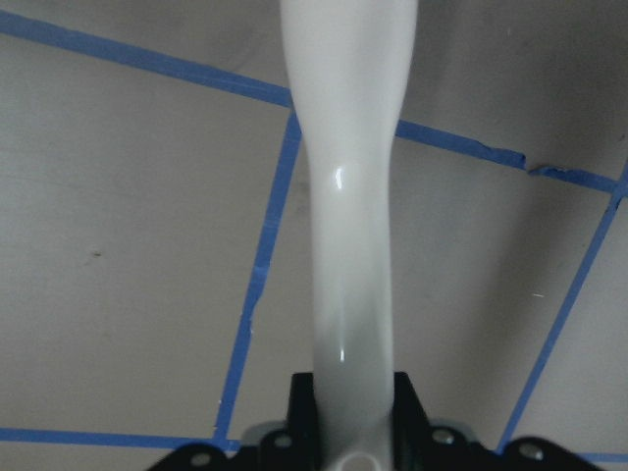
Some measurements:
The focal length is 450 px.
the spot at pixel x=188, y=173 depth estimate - 25.2 cm.
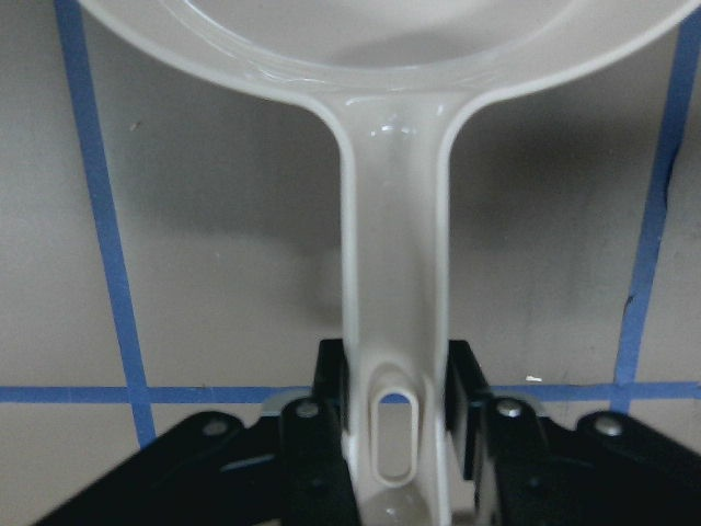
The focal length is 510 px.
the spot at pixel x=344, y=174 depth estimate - 15.3 cm.
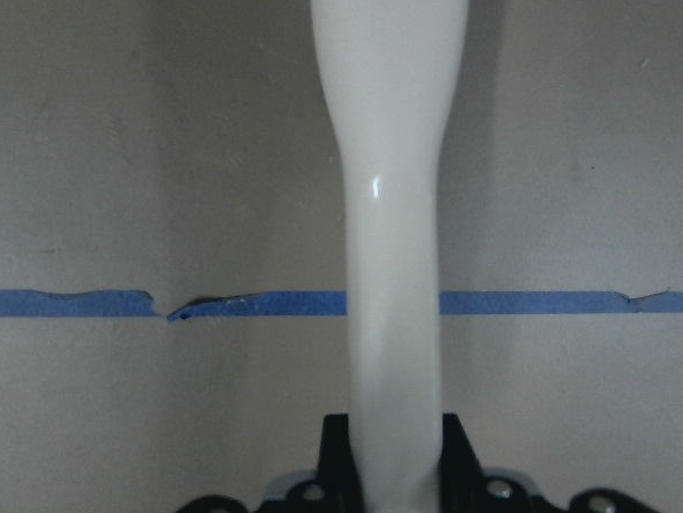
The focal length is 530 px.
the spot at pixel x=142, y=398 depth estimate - 19.9 cm.
